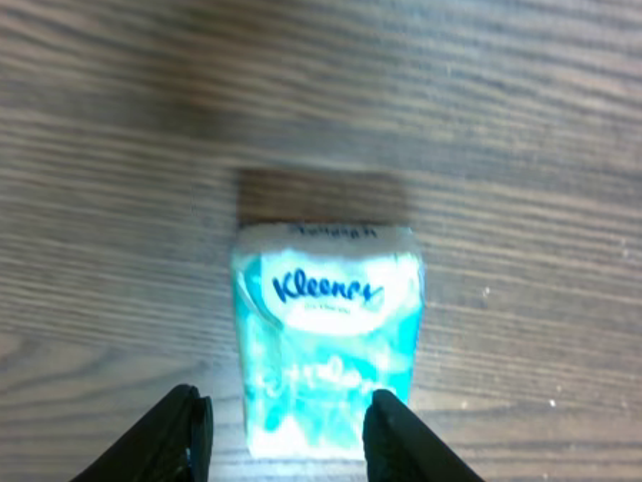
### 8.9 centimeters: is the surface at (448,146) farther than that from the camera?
yes

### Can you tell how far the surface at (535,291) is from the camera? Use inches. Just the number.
6

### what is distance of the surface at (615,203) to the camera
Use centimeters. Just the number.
15

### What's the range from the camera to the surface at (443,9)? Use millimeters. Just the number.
121

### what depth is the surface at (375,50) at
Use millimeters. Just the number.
124

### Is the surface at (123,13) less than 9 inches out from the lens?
yes

